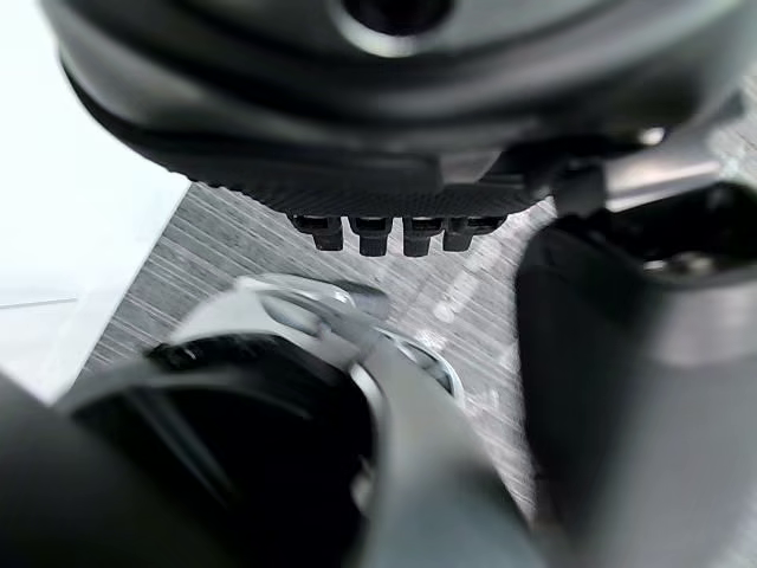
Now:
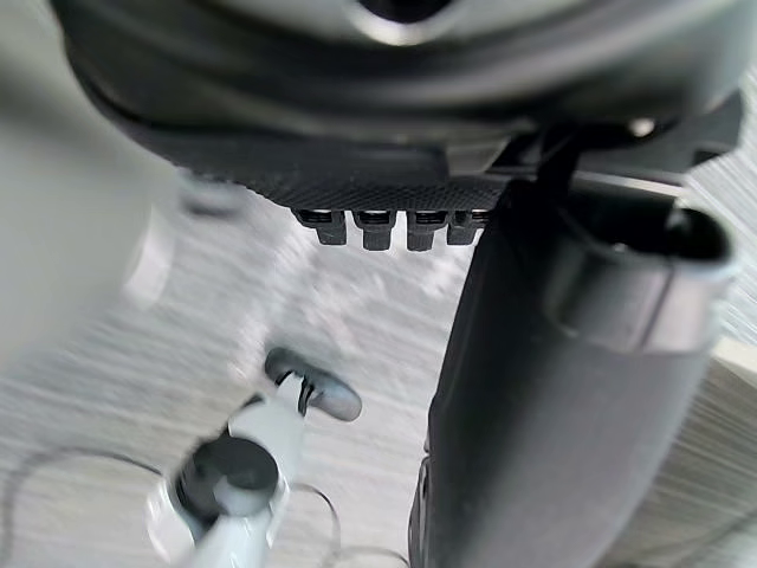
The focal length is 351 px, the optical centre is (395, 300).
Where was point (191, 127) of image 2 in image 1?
on the gripper
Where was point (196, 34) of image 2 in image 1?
on the gripper
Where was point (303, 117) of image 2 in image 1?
on the gripper
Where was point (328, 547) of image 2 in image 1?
out of view
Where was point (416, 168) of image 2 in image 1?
on the gripper
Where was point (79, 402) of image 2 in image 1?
hidden
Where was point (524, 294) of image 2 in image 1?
on the gripper
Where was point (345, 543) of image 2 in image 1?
out of view
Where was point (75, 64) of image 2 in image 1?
on the gripper
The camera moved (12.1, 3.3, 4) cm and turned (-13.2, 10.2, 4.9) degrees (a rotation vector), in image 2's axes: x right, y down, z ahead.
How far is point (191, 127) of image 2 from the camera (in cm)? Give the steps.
In image 1: it moves with the camera, so can't triangulate
Depth by eye ≈ 4.6 cm
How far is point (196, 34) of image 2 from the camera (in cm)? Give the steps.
In image 1: it moves with the camera, so can't triangulate
Depth by eye ≈ 3.7 cm
